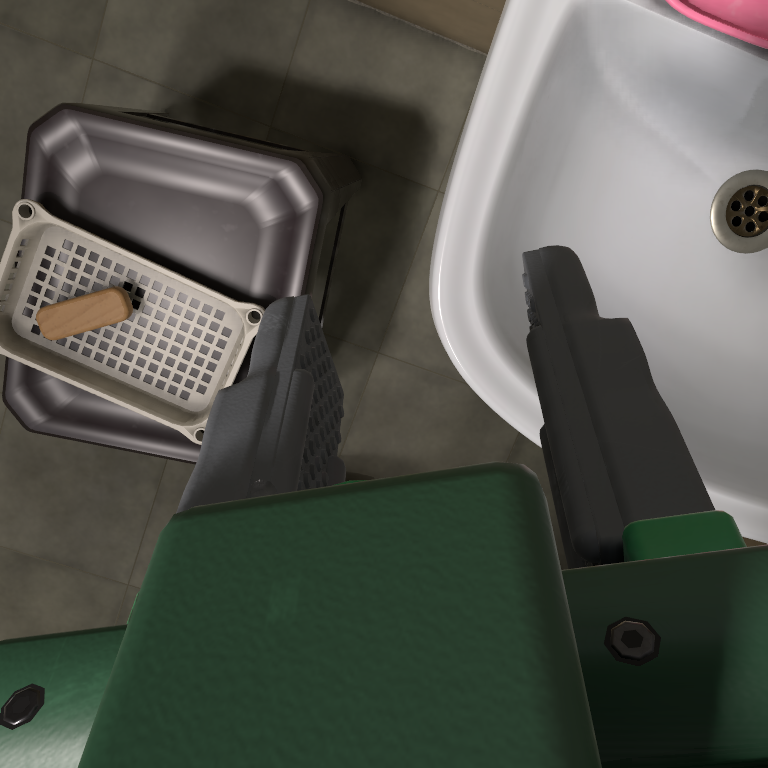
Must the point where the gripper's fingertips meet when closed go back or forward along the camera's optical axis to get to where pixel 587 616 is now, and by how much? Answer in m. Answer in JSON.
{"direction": "back", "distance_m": 0.090}

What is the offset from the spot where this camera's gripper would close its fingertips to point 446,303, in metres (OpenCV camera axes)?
(0.033, -0.042, 0.336)

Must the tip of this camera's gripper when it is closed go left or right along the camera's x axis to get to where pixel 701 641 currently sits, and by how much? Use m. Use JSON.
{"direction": "right", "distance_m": 0.019}

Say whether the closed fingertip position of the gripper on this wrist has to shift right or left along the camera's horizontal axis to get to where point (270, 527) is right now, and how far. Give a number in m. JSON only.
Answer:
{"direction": "left", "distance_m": 0.018}

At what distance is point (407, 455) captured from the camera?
4.397 ft

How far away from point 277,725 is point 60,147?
31.82 inches

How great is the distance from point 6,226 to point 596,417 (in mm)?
1323

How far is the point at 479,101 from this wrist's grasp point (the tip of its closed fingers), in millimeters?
351

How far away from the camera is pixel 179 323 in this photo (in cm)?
78.4

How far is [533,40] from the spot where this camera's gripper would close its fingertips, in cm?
37.1

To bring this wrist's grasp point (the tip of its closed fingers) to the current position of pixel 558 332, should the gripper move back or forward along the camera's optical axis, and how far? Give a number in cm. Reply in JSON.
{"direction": "back", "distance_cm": 3.6}

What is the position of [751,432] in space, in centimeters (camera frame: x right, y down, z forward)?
(30.7, 4.1, 60.7)

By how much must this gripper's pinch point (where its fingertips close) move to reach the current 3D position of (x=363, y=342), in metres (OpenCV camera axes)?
(-0.045, -0.061, 1.126)

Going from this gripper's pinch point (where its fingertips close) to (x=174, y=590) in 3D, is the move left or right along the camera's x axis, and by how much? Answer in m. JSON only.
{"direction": "left", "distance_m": 0.024}

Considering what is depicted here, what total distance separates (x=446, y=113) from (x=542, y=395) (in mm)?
1168

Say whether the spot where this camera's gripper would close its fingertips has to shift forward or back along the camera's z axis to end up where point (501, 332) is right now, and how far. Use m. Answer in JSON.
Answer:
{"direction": "forward", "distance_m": 0.357}

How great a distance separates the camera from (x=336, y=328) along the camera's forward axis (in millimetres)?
1276

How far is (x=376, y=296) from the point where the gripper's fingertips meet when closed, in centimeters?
111.5

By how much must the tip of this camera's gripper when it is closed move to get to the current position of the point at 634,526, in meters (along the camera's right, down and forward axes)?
(0.020, 0.029, -0.073)

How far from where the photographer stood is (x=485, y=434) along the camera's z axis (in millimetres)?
1334
